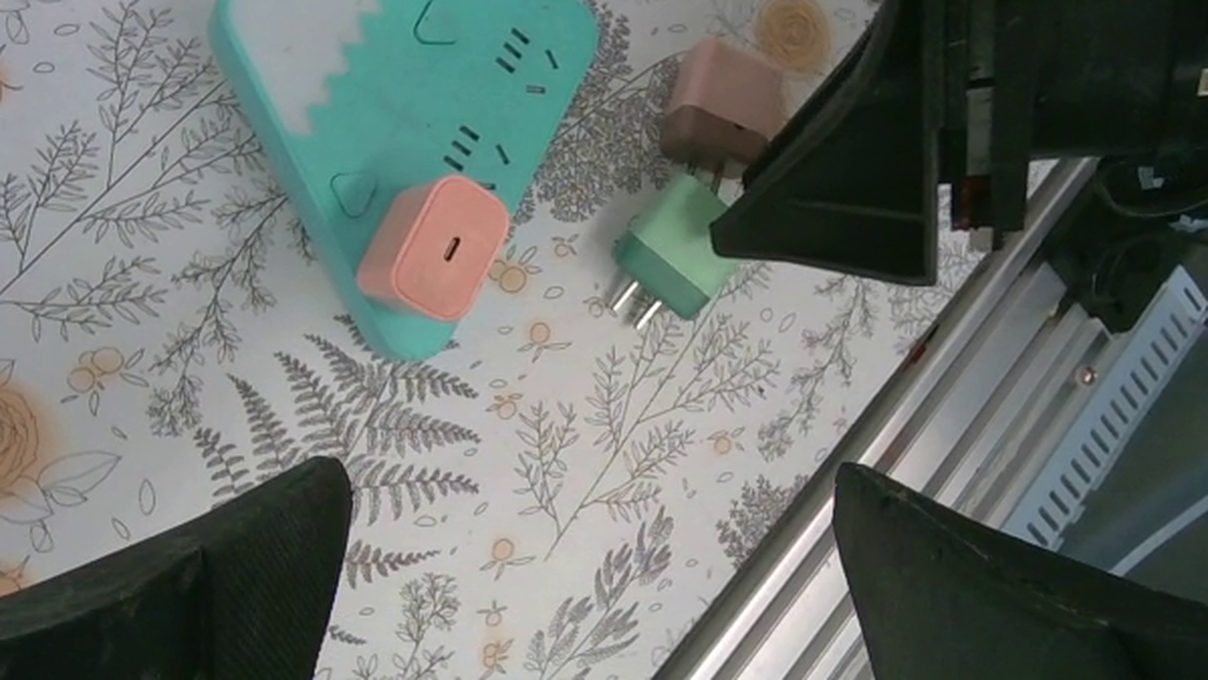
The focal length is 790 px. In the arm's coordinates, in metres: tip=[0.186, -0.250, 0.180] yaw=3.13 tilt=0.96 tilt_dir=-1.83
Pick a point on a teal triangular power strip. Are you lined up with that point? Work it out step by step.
Teal triangular power strip: pixel (376, 87)
Spot straight below the gripper: (453, 444)
Gap right in the image ≈ -0.033 m
Gap up in the image ≈ 0.121 m
Image right, in the arm's axes = (cos(yaw), sin(yaw)) = (cos(3.13), sin(3.13)) = (-1.000, 0.012)
Image up, in the arm's axes = (-sin(yaw), cos(yaw)) = (-0.012, -1.000)
Move = gap right * image right + gap up * image up = -0.033 * (-1.000, 0.012) + 0.121 * (-0.012, -1.000) = (0.032, -0.121) m
Target = tip + move = (0.186, -0.250) + (0.032, -0.121) = (0.218, -0.371) m
Length of the move = sqrt(0.032^2 + (-0.121)^2) = 0.125 m
Lined up (within 0.02 m)? 0.125 >= 0.02, so no
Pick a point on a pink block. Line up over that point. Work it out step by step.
Pink block: pixel (442, 233)
Spot straight below the gripper: (453, 444)
Gap right in the image ≈ -0.015 m
Gap up in the image ≈ 0.066 m
Image right, in the arm's axes = (cos(yaw), sin(yaw)) = (cos(3.13), sin(3.13)) = (-1.000, 0.012)
Image up, in the arm's axes = (-sin(yaw), cos(yaw)) = (-0.012, -1.000)
Move = gap right * image right + gap up * image up = -0.015 * (-1.000, 0.012) + 0.066 * (-0.012, -1.000) = (0.014, -0.066) m
Target = tip + move = (0.186, -0.250) + (0.014, -0.066) = (0.200, -0.316) m
Length of the move = sqrt(0.014^2 + (-0.066)^2) = 0.067 m
Lined up to begin with (within 0.02 m)? 0.067 >= 0.02, so no
